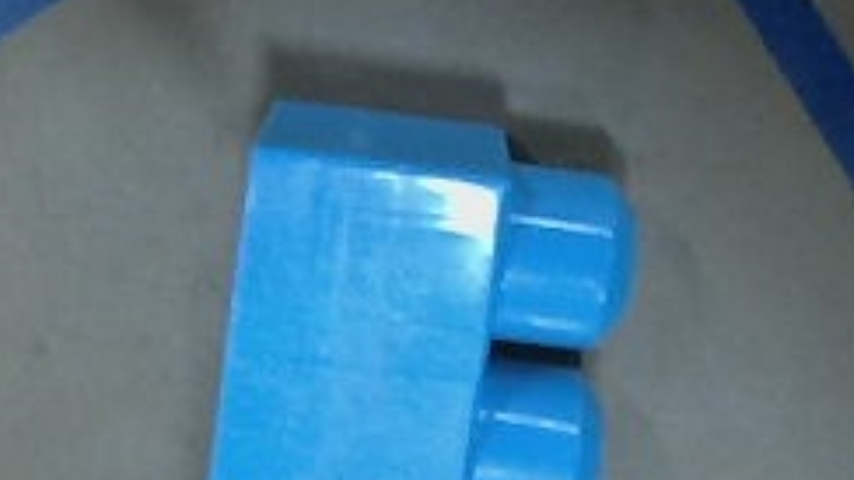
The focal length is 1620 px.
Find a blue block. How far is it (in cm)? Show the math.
Position in the image: (400, 471)
Edge pixels: (221, 417), (596, 466)
Size in the image = sqrt((596 - 221)^2 + (466 - 417)^2) = 378 px
Actual size: about 5.8 cm
Distance = focal length * actual size / size in the image = 1620 * 5.8 / 378 = 24.9 cm
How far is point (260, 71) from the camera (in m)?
0.253
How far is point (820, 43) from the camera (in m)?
0.250
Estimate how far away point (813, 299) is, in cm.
25.9
